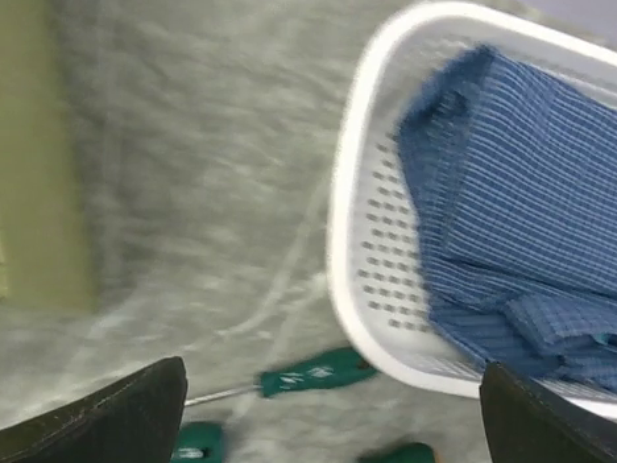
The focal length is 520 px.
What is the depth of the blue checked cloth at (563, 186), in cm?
36.5
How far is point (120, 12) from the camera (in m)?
0.346
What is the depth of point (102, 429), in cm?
10.1
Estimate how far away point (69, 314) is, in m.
0.330
